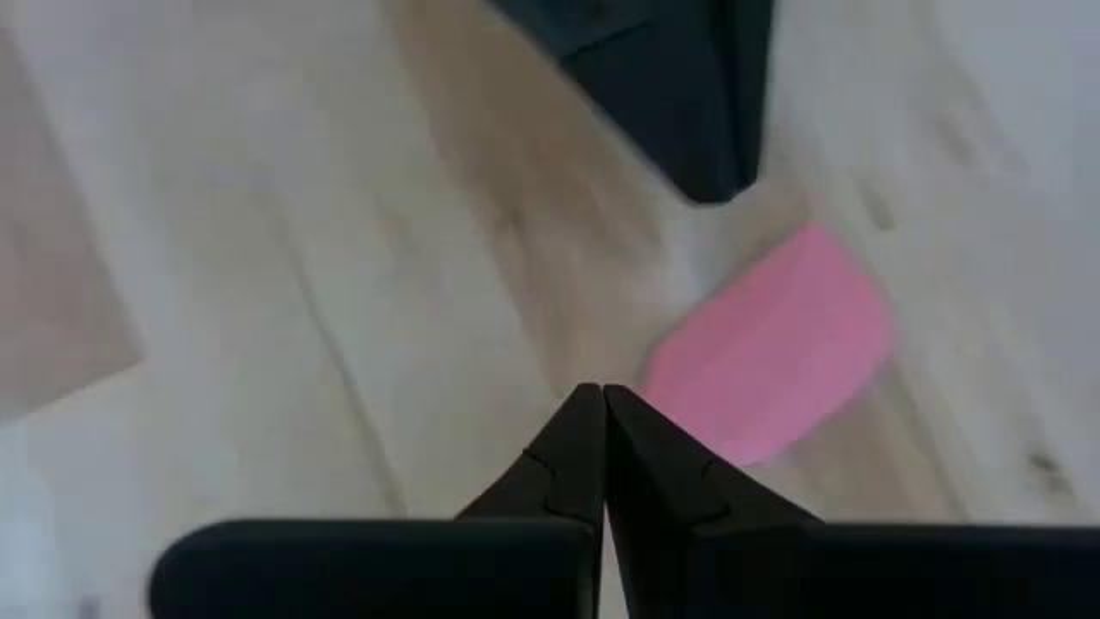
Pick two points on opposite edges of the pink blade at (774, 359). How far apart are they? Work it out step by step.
Physical size ≈ 4.0 cm
Endpoints: (720, 290), (821, 419)
Apparent size = √((821 − 720)² + (419 − 290)²) = 164 px
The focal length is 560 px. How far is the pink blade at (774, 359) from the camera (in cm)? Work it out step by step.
Depth = focal length × physical size ÷ apparent size = 560 × 4.0 ÷ 164 = 13.7 cm
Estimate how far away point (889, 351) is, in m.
0.138
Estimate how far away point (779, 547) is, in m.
0.039
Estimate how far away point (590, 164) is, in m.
0.142
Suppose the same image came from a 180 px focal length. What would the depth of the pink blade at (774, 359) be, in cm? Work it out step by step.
Depth = focal length × physical size ÷ apparent size = 180 × 4.0 ÷ 164 = 4.4 cm
